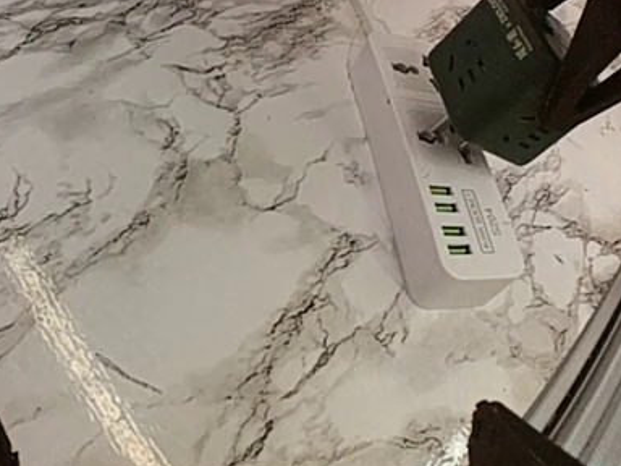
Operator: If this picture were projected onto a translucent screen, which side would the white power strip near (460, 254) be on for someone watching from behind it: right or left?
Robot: left
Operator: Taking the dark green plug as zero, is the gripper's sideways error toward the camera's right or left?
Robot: left
